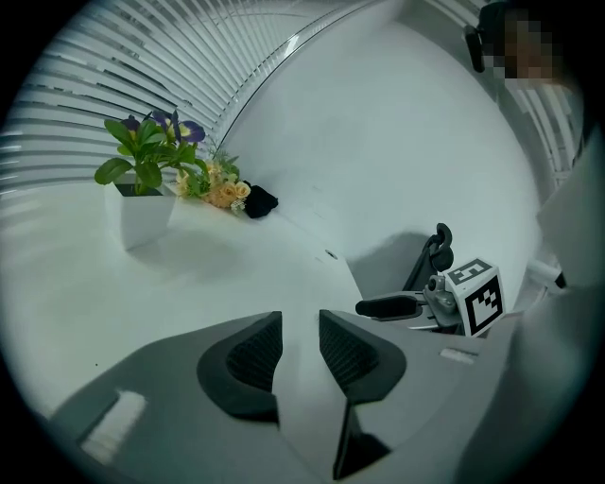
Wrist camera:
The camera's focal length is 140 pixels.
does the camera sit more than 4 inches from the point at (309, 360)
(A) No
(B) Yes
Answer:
(B) Yes
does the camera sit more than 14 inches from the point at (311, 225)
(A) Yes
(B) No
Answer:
(A) Yes
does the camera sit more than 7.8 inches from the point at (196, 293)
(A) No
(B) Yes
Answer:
(A) No
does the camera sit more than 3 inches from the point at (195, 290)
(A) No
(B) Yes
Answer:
(B) Yes
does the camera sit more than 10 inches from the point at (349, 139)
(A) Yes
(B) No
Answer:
(A) Yes
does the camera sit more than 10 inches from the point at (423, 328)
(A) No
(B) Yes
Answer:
(A) No
